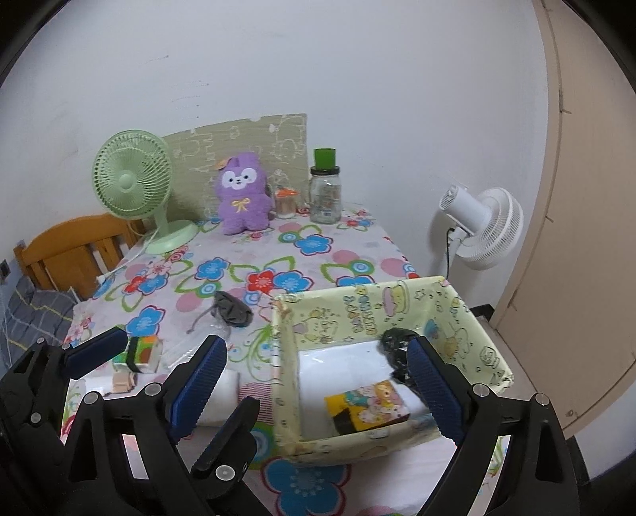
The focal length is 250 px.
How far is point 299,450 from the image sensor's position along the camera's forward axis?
12.2 centimetres

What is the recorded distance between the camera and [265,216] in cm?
59.5

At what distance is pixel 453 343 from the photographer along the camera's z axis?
0.228m

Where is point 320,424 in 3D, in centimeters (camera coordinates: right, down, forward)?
(0.5, 15.7, 21.7)

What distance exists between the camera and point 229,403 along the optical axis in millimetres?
228

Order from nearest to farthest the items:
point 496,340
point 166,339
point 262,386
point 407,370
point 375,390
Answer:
point 375,390 < point 407,370 < point 262,386 < point 166,339 < point 496,340

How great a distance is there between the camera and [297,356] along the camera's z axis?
27.7 cm

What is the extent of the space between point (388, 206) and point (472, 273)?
0.601 meters

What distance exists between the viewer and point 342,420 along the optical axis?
7.68 inches

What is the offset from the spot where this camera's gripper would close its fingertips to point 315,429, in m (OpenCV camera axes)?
(-0.002, 0.124, 0.084)

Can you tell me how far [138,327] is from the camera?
33.4 centimetres

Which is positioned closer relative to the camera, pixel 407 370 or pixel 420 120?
pixel 407 370

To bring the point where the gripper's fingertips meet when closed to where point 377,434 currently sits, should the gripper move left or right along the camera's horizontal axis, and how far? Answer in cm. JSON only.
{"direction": "right", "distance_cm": 3.8}

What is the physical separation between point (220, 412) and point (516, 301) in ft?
4.551

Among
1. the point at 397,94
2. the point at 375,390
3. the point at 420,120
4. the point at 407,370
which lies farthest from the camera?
the point at 420,120

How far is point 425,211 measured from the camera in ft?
2.598

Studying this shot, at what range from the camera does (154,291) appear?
1.360 feet

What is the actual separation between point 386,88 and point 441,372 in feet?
2.473

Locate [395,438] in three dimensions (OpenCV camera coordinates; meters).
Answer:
(0.052, 0.109, 0.127)

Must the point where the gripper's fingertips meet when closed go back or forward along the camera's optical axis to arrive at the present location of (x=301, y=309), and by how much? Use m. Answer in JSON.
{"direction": "forward", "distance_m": 0.124}

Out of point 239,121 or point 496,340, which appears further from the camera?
point 496,340

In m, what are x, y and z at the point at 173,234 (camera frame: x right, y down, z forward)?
(-0.381, -0.102, 0.573)

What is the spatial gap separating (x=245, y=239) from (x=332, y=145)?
0.364m

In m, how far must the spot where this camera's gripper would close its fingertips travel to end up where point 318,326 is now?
0.141

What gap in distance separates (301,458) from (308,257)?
39.8cm

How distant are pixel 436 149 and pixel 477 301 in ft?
2.905

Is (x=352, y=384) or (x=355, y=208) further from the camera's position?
(x=355, y=208)
